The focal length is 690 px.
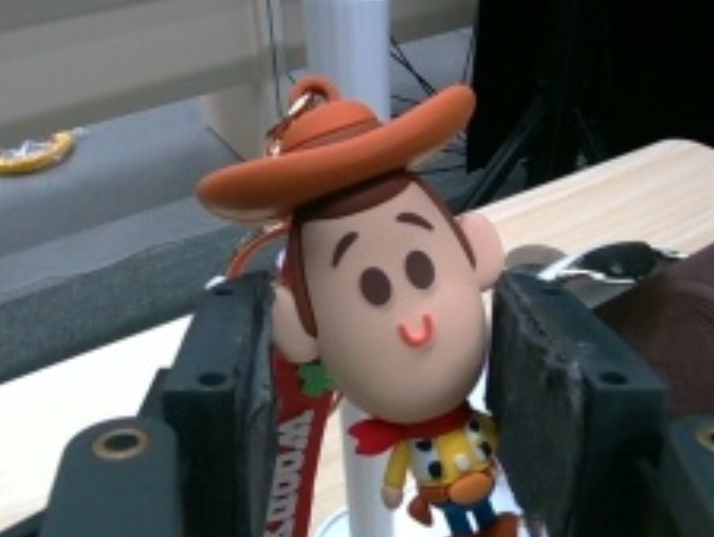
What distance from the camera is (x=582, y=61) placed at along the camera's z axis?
53.38 inches

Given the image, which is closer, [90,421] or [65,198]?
[90,421]

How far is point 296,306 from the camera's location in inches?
4.01

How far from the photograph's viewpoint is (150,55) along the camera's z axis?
52.14 inches

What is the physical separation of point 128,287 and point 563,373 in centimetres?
144.0

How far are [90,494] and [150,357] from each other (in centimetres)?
38.0

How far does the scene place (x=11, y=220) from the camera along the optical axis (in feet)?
5.340

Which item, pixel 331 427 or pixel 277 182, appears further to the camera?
pixel 331 427

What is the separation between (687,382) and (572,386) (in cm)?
25.7

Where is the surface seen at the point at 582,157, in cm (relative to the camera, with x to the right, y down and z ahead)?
(47.8, -23.6, 149.3)

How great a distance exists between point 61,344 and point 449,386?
1329mm

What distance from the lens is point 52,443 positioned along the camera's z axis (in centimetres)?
37.1

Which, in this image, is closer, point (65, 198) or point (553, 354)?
point (553, 354)

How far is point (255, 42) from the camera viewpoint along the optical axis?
1.434 meters

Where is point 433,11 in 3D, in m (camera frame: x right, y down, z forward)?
(0.177, -0.605, 1.639)

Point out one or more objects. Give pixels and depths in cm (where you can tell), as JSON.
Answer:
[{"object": "red strap", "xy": [290, 503]}, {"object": "cowboy doll keychain", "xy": [401, 287], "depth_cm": 9.4}]

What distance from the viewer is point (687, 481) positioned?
0.214 ft

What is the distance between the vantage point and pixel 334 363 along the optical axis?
99 mm
